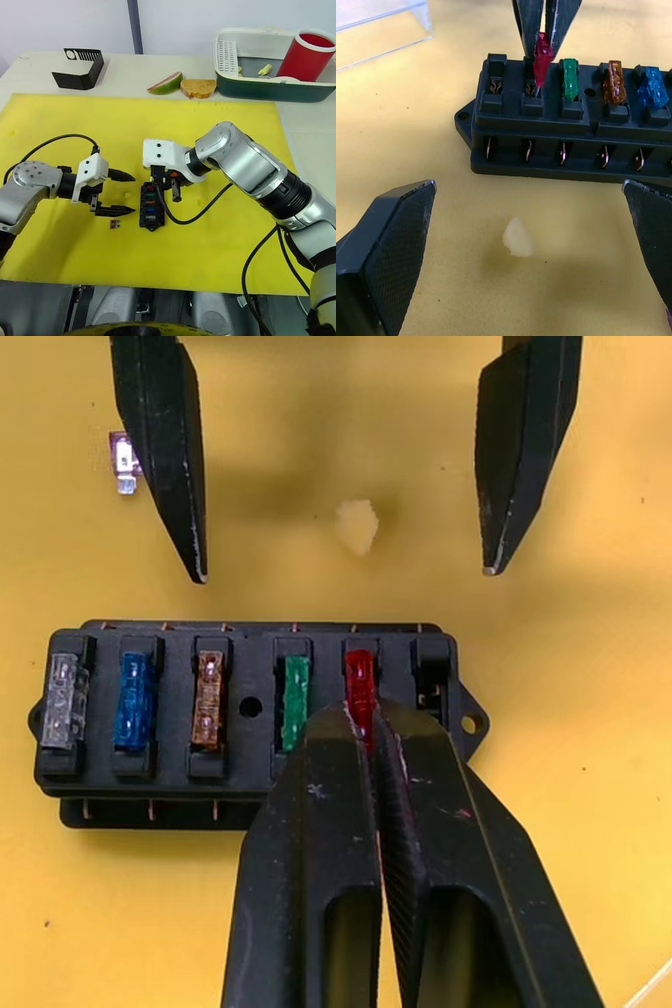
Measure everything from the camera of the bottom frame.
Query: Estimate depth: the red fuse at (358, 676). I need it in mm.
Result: 110 mm.
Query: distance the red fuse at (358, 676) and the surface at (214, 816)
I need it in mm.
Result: 53 mm.
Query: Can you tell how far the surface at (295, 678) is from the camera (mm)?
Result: 122 mm.
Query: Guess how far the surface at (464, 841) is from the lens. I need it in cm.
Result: 6.4 cm.
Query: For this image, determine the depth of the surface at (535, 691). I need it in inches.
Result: 6.2 in.
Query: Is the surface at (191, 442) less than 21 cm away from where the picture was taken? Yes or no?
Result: Yes.
